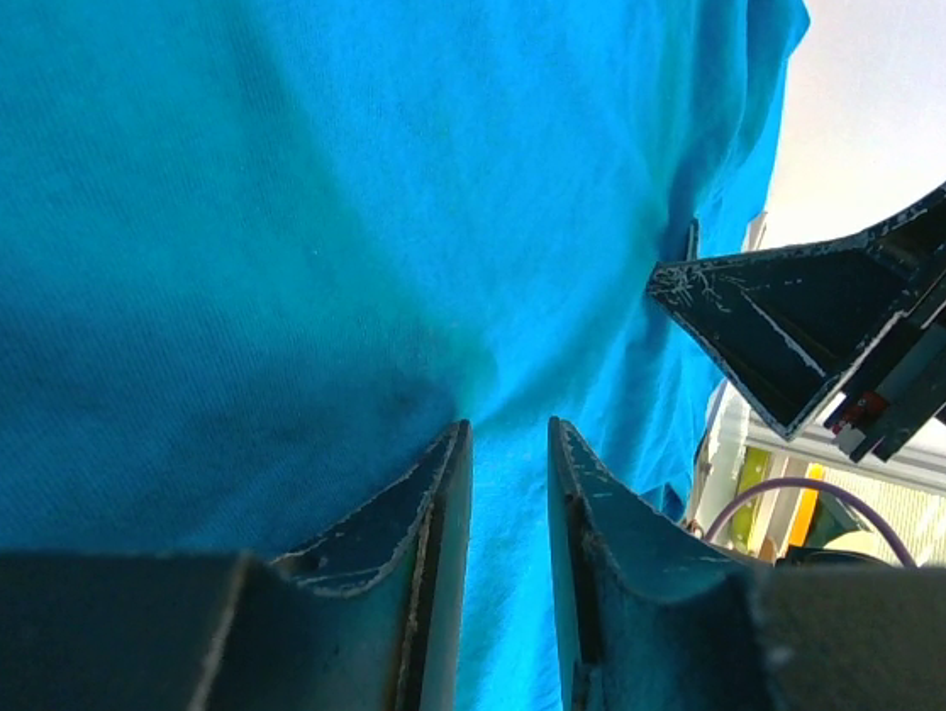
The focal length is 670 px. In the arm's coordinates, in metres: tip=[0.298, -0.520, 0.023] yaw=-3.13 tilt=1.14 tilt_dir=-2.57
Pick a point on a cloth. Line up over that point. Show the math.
Cloth: pixel (302, 190)
Where the gripper would land: (467, 419)
Offset right in the image ≈ -0.044 m
Offset up in the image ≈ 0.059 m
Image right, in the arm's axes = (cos(yaw), sin(yaw)) = (cos(-3.13), sin(-3.13)) = (-1.000, -0.012)
Image up, in the arm's axes = (-sin(yaw), cos(yaw)) = (0.012, -1.000)
Move = offset right * image right + offset up * image up = -0.044 * (-1.000, -0.012) + 0.059 * (0.012, -1.000) = (0.045, -0.058) m
Target = tip + move = (0.298, -0.520) + (0.045, -0.058) = (0.343, -0.578) m
Distance to move = sqrt(0.045^2 + (-0.058)^2) = 0.073 m
Lined up before the move (within 0.02 m)? 0.073 >= 0.02, so no
